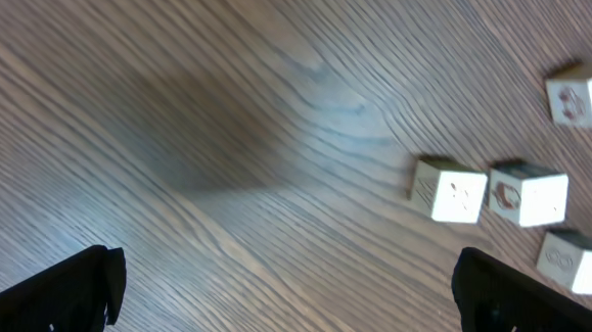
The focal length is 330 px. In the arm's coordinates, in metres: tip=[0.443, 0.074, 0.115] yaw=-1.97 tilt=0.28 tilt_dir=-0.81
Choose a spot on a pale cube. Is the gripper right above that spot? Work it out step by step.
Pale cube: pixel (528, 187)
Spot straight below the gripper: (253, 164)
Gap right in the picture ≈ 0.168 m
Gap up in the picture ≈ -0.009 m
Picture right, in the arm's axes = (cos(yaw), sin(yaw)) = (cos(-1.97), sin(-1.97)) = (-0.389, -0.921)
Picture up, in the arm's axes = (-sin(yaw), cos(yaw)) = (0.921, -0.389)
Move = gap right × picture right + gap up × picture up = 0.168 × (-0.389, -0.921) + (-0.009) × (0.921, -0.389) = (-0.074, -0.151) m
Target = tip + move = (0.443, 0.074) + (-0.074, -0.151) = (0.369, -0.077) m
Length of the move = √((-0.074)² + (-0.151)²) = 0.168 m
Lined up (within 0.02 m)? 0.168 ≥ 0.02, so no
